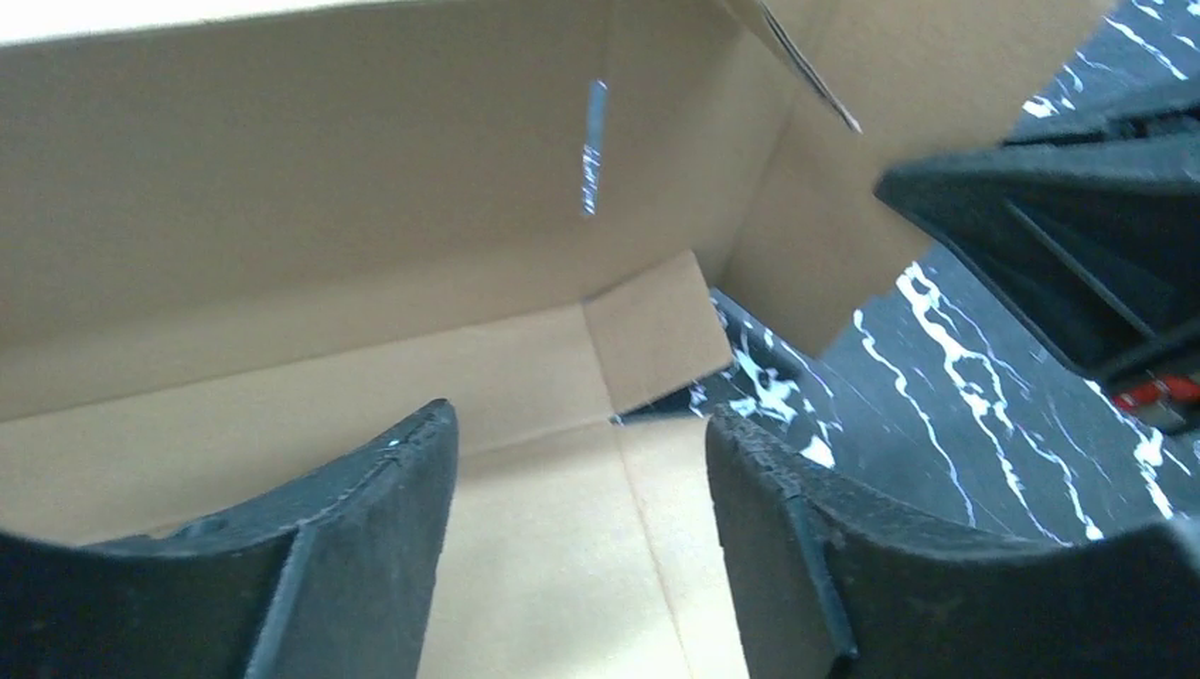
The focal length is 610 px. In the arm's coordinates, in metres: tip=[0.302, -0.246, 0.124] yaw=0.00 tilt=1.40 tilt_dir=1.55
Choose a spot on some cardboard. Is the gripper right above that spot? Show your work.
Cardboard: pixel (310, 253)
Where the gripper would land: (555, 522)
Gap right in the image ≈ -0.088 m
Gap up in the image ≈ 0.071 m
Image right, in the arm's axes = (cos(yaw), sin(yaw)) = (cos(0.00), sin(0.00)) = (1.000, 0.000)
Image up, in the arm's axes = (-sin(yaw), cos(yaw)) = (0.000, 1.000)
Move = gap right · image right + gap up · image up = -0.088 · (1.000, 0.000) + 0.071 · (0.000, 1.000) = (-0.088, 0.071) m
New position = tip + move = (0.302, -0.246) + (-0.088, 0.071) = (0.214, -0.175) m
Distance to move = √((-0.088)² + 0.071²) = 0.113 m
Lined up (within 0.02 m)? 0.113 ≥ 0.02, so no
